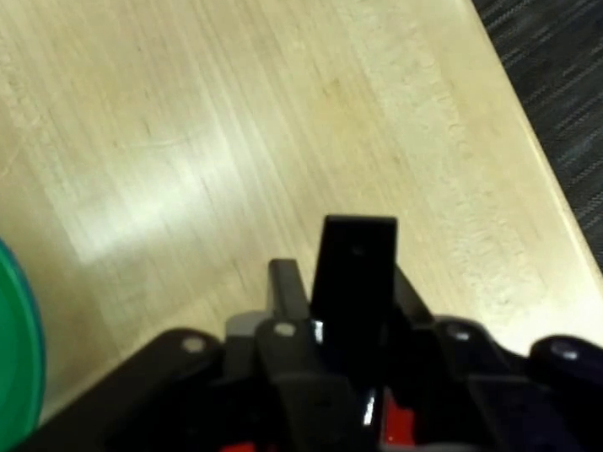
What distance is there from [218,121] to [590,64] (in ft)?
4.490

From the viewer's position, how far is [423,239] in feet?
0.825

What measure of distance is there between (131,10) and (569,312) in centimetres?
21.0

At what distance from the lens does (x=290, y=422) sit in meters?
0.091

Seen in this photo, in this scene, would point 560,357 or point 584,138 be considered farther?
point 584,138

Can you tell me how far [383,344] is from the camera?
5.94 inches

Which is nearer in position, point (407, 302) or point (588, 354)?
point (588, 354)

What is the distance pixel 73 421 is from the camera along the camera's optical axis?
0.092 metres

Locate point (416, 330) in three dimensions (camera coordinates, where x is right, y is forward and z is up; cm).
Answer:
(2.4, 13.7, -2.3)

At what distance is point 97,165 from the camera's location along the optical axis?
234 millimetres

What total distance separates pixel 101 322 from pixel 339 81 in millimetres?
133

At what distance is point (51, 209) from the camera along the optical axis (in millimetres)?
231

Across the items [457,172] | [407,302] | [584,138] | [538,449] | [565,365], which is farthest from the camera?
[584,138]

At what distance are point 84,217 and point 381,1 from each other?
0.478 ft

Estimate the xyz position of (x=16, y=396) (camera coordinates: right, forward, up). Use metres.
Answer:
(-0.097, 0.200, -0.058)

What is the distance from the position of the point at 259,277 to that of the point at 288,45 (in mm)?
93

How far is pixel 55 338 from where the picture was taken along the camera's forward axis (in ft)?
0.750

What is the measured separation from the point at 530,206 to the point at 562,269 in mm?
28

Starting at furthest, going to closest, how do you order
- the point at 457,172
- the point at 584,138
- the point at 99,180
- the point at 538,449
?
the point at 584,138 → the point at 457,172 → the point at 99,180 → the point at 538,449

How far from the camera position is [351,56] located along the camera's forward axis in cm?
25.1

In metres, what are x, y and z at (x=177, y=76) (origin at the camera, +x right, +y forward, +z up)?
(-0.049, 0.241, 0.059)

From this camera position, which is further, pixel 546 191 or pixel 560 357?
pixel 546 191

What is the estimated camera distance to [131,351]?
233mm
